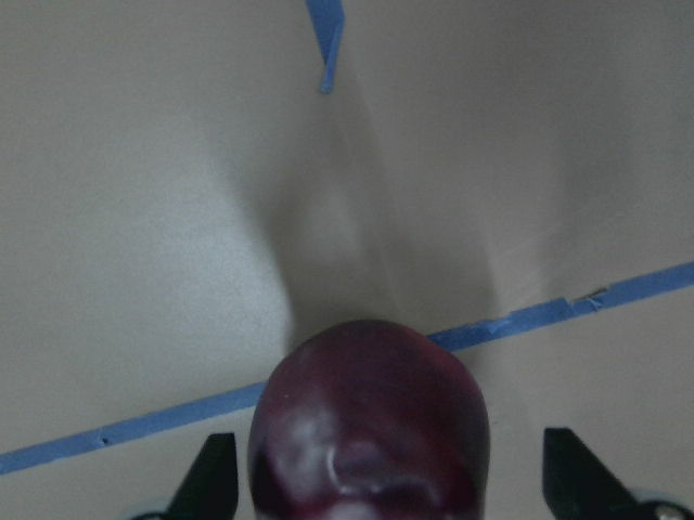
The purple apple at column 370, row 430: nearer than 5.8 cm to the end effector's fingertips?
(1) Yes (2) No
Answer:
1
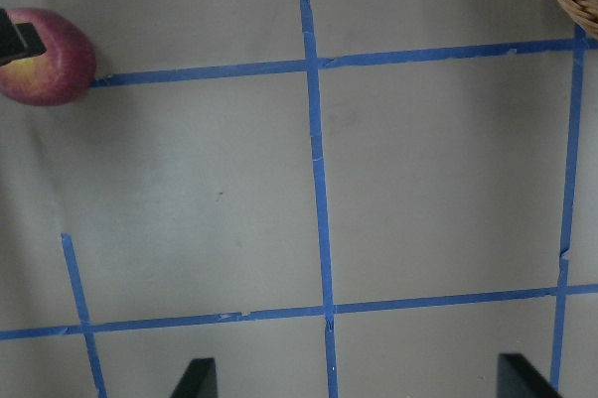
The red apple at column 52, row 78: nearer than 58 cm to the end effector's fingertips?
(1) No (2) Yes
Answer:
2
